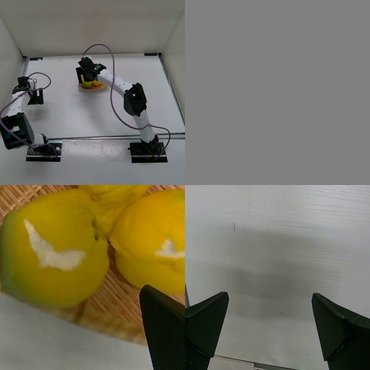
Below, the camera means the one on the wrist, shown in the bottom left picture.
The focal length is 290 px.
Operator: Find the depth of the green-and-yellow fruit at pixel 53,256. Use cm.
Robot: 16.6
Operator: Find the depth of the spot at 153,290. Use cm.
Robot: 13.9
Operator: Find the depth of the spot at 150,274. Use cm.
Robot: 18.1
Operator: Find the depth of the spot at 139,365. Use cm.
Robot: 26.7
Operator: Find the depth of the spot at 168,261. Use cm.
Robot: 17.3
